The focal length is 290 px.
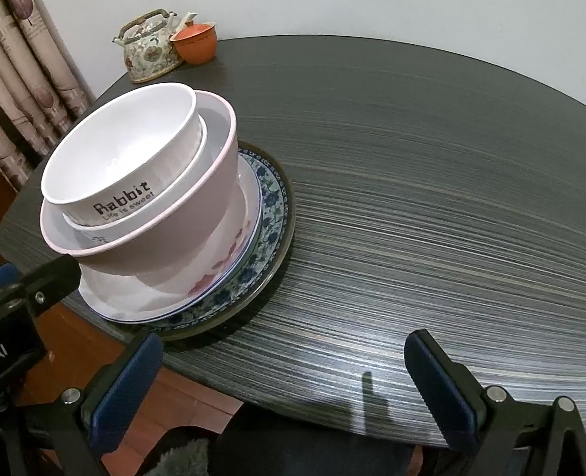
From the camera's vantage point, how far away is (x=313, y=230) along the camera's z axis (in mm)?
226

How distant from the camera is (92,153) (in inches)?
6.73

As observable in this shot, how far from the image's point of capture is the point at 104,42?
55.8 centimetres

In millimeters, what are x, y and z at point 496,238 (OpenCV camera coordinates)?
(169, -1, 201)

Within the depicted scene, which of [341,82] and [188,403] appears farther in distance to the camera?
[188,403]

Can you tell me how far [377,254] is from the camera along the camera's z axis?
20.9 cm

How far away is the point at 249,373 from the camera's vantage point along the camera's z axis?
6.82 inches

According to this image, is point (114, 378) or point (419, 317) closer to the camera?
point (114, 378)

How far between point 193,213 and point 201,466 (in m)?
0.17

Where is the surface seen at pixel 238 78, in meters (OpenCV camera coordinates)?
(-0.081, -0.244, 0.394)

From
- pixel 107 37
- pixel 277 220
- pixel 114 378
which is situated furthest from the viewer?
pixel 107 37

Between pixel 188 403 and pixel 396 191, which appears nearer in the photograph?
pixel 396 191

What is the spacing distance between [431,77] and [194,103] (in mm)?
366

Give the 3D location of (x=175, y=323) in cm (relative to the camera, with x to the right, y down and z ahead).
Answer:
(-7.4, 5.4, 16.9)

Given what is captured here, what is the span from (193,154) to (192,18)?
50.9 cm

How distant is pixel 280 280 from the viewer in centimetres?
20.6

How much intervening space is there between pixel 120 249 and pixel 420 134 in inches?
11.39

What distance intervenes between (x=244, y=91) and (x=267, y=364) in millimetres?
345

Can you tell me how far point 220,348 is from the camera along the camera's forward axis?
184 millimetres

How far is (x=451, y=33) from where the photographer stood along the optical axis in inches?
14.57

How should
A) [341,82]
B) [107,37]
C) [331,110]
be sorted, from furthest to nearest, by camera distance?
1. [107,37]
2. [341,82]
3. [331,110]

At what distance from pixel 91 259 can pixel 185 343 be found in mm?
97

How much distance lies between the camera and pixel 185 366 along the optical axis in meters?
0.18
